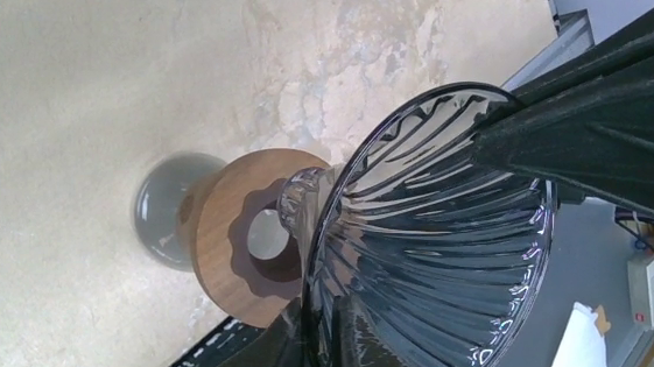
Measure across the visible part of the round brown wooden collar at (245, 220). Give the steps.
True span ≈ 8.6 cm
Edge pixels: (224, 311), (262, 150)
Span in pixels = √((262 − 224)² + (311 − 150)²) = 165 px
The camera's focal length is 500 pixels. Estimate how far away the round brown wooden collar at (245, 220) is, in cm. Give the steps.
Depth = focal length × true span ÷ span in pixels = 500 × 8.6 ÷ 165 = 26.1 cm
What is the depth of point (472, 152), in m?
0.167
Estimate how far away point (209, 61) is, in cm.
38.4
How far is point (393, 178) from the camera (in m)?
0.173
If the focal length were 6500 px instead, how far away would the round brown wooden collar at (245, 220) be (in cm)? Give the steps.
Depth = focal length × true span ÷ span in pixels = 6500 × 8.6 ÷ 165 = 338.8 cm
